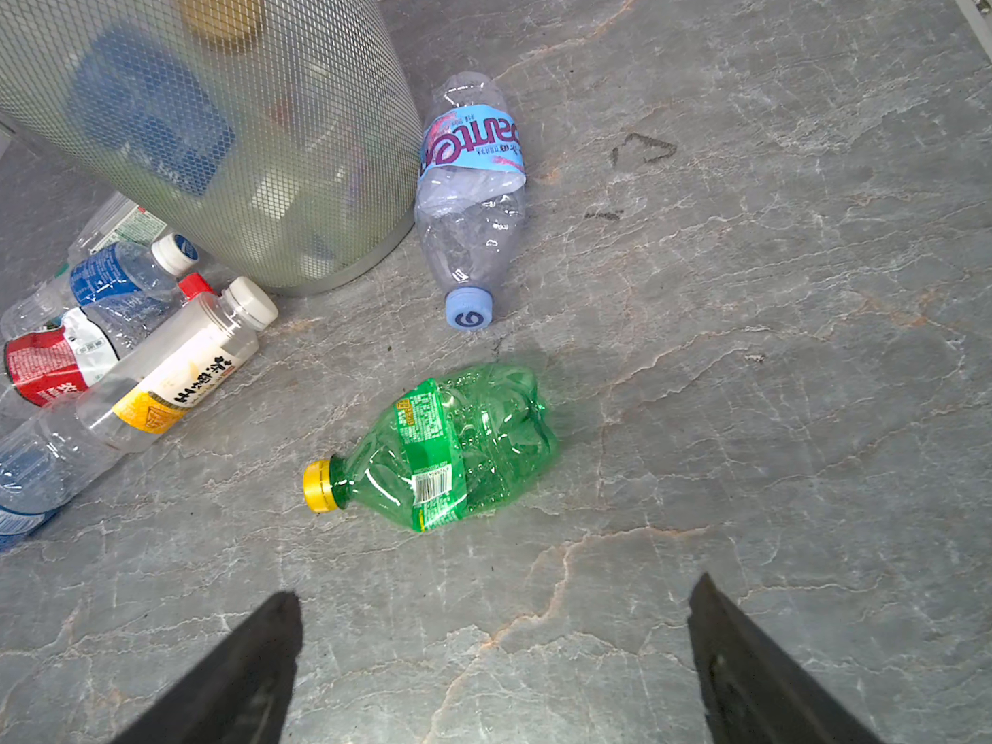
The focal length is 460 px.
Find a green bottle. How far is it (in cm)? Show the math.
Location: (454, 451)
Endpoints: (305, 496), (544, 415)
Size in pixels = √((544 - 305)² + (496 - 415)²) = 252 px
Real size ≈ 14.8 cm
Depth = focal length × real size / size in pixels = 460 × 14.8 / 252 = 27.0 cm
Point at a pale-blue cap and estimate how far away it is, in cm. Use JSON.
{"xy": [467, 301], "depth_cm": 30.1}
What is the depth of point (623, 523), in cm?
26.6
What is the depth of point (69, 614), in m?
0.34
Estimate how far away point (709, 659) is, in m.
0.08
